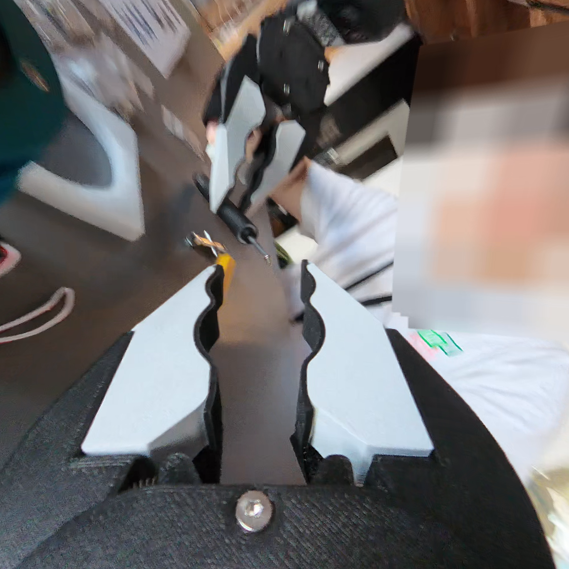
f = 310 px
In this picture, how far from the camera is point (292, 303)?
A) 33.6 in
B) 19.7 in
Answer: B)
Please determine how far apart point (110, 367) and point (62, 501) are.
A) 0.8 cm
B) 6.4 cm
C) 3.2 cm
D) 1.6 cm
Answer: C)
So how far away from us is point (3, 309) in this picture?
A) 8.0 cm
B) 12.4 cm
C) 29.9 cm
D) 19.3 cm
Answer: B)
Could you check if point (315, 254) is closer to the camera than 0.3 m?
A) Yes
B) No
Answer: B)
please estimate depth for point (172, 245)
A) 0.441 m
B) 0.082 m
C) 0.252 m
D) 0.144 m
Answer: C)
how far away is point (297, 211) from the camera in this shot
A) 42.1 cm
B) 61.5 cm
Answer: B)
